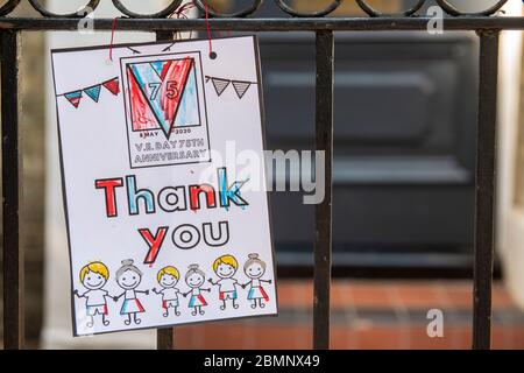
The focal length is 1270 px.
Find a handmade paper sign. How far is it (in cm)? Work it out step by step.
Location: (164, 184)
Endpoints: (153, 44), (174, 324)
Size in pixels = √((174 - 153)² + (324 - 44)²) = 281 px
Real size ≈ 29.5 cm
Depth = focal length · real size / size in pixels = 1270 · 29.5 / 281 = 133.3 cm
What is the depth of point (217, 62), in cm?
132.4
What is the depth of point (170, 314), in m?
1.346
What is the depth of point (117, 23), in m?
1.359
